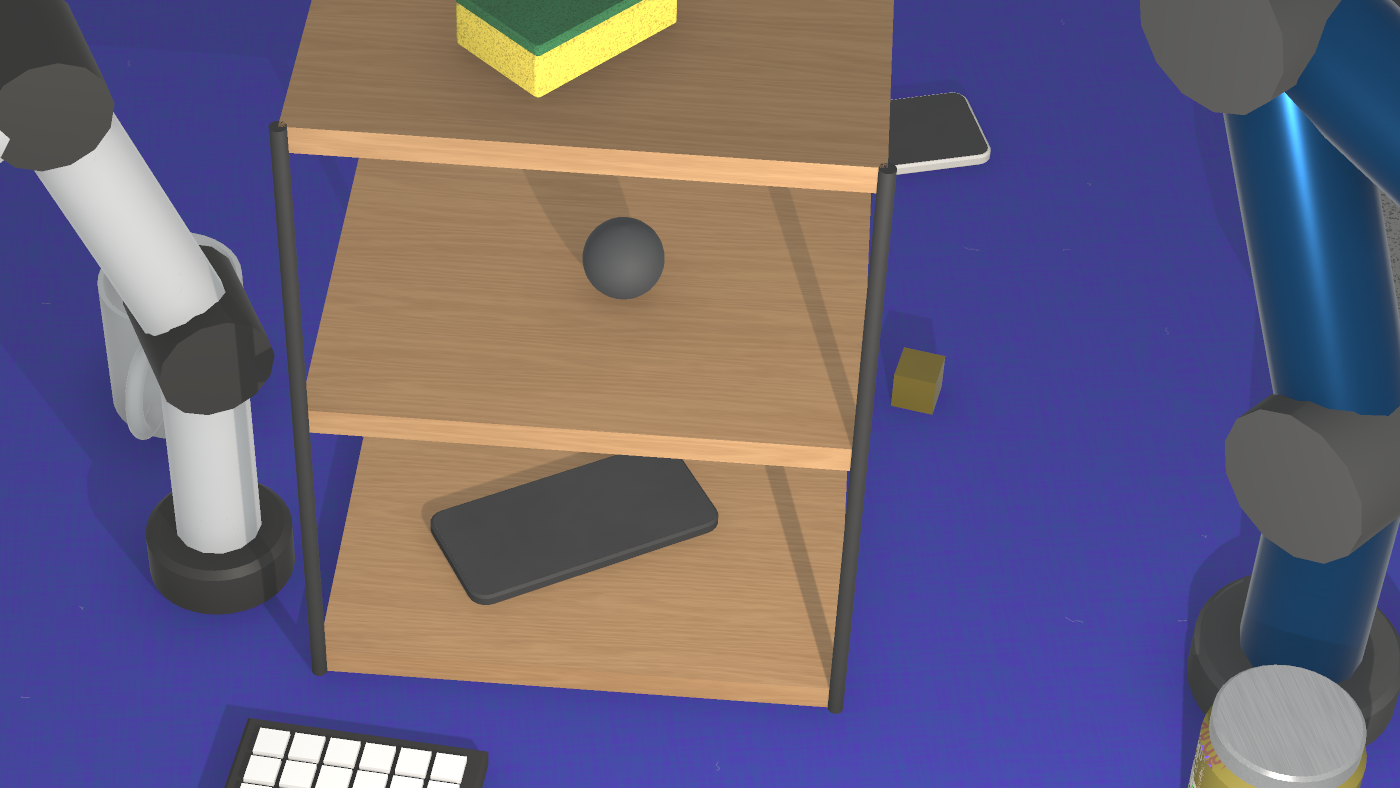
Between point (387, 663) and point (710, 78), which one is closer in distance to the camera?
point (710, 78)

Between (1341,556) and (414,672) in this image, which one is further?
(414,672)

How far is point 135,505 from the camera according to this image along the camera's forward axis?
1.76 m

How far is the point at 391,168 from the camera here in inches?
66.28

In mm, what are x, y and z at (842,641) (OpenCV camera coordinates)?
(75, 131, 1628)

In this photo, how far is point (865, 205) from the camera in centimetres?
167.4

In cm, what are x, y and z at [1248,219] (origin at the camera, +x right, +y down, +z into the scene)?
(26.7, -8.5, 149.9)

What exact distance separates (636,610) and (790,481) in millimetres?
135

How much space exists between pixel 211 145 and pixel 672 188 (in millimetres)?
445

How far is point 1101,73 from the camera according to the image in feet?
6.86

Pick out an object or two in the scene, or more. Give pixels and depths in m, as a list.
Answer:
- phone [571, 524]: 1.732 m
- ball [623, 258]: 1.582 m

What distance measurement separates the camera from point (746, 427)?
154.5 centimetres

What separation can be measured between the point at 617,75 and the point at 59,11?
0.874ft

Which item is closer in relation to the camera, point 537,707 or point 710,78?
point 710,78

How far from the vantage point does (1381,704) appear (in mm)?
1642

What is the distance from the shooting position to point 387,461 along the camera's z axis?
177.5cm

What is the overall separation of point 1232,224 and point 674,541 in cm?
47.4

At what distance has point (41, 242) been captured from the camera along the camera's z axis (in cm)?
192.7
